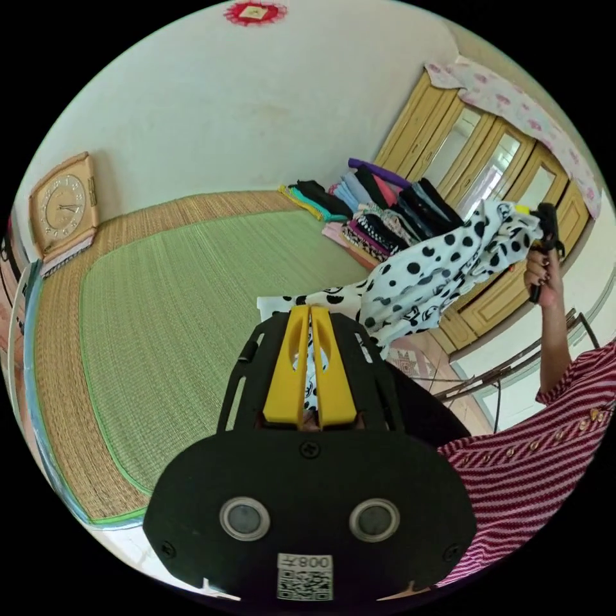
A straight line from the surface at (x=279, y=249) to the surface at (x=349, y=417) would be seventy-two centimetres long.
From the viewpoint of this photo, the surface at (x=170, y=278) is forty-four centimetres away.
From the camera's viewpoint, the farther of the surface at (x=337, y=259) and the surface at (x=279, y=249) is the surface at (x=337, y=259).
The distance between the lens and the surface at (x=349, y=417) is six centimetres.
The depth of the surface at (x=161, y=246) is forty-eight centimetres.
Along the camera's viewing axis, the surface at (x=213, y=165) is sixty-five centimetres out.
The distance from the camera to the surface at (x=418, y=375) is one hundred forty-two centimetres.
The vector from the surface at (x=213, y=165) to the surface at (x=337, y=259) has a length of eighty-one centimetres.
